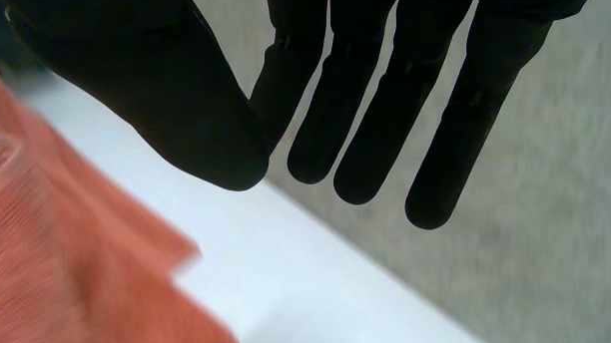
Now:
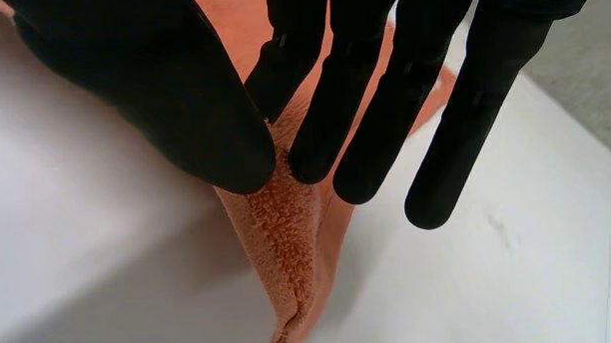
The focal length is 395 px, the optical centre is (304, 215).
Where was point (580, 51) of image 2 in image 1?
[454, 285]
